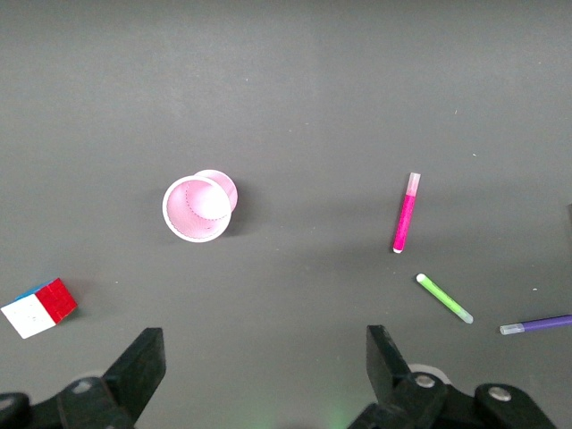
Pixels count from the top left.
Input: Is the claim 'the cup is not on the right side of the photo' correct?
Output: Yes
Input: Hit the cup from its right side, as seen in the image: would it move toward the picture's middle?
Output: No
